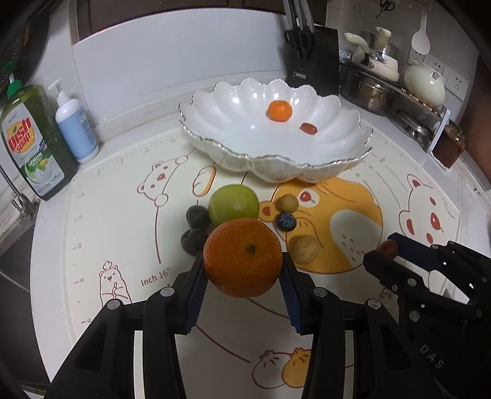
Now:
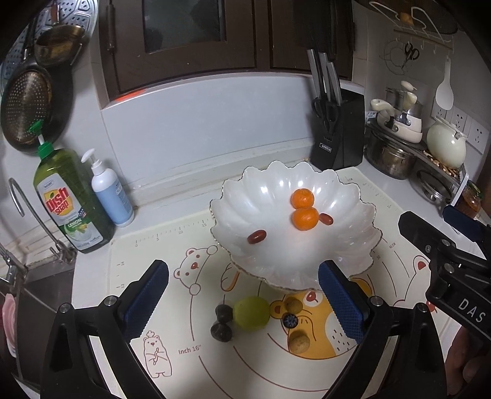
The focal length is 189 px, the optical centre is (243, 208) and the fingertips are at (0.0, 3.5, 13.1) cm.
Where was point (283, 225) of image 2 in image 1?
[260, 130]
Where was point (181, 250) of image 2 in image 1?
[147, 167]
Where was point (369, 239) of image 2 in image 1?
[359, 136]
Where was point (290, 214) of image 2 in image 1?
[266, 113]
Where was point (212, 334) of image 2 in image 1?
[182, 245]
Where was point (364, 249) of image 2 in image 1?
[355, 143]
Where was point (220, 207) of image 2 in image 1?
[191, 111]
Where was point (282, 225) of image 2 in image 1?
[260, 130]
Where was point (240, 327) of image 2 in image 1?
[220, 225]
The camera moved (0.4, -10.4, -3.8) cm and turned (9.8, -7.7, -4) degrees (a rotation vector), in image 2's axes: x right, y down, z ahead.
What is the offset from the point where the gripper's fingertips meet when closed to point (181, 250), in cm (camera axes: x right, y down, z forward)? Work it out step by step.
In image 1: (147, 167)
Lens distortion: too large to triangulate
Depth ≈ 32.2 cm
Right of the camera ≈ -11.1 cm
Down from the camera ≈ 7.6 cm
Offset = (right, down, depth) − fingertips = (-11.1, 7.6, 32.2) − (0.0, 3.5, 13.1) = (-11.1, 4.1, 19.1) cm
Between the fingers? no
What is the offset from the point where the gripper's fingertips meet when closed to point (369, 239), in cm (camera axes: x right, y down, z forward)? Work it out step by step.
In image 1: (359, 136)
Lens distortion: too large to triangulate
Depth ≈ 25.4 cm
Right of the camera ≈ 20.3 cm
Down from the camera ≈ 5.0 cm
Offset = (right, down, depth) − fingertips = (20.3, 5.0, 25.4) − (0.0, 3.5, 13.1) = (20.3, 1.5, 12.3) cm
Between the fingers? no
